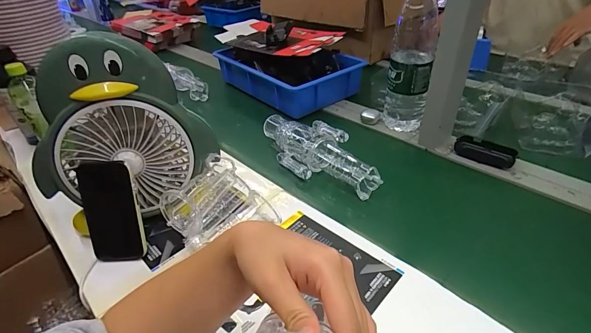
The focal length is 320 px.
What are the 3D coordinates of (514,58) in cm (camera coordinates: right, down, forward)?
(65.4, -32.4, 96.9)

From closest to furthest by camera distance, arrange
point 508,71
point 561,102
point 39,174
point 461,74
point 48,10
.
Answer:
point 39,174
point 461,74
point 561,102
point 48,10
point 508,71

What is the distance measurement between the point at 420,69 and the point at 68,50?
0.599m

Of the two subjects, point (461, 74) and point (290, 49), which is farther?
point (290, 49)

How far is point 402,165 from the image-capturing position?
2.537ft

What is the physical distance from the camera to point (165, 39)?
4.615 feet

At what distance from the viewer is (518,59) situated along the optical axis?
96.7 cm

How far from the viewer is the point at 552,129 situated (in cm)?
71.5

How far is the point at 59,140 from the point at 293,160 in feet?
1.273

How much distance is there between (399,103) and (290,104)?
265 millimetres

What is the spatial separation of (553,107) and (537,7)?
476 mm

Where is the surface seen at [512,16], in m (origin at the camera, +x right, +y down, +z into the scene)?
(0.708, -0.488, 1.059)

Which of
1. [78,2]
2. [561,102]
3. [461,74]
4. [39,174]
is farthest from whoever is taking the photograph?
[78,2]

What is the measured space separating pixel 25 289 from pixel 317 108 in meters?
0.752

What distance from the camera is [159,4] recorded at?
2.234m

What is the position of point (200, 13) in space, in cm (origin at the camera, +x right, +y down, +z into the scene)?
(-51.7, -83.5, 177.1)

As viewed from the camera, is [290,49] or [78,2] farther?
[78,2]

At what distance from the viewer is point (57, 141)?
1.494 feet

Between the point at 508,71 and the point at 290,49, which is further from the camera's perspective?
the point at 508,71

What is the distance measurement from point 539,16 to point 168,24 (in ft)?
4.545

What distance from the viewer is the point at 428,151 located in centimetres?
70.6

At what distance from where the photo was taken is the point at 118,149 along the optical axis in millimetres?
467

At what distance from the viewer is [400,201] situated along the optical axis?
84.0cm
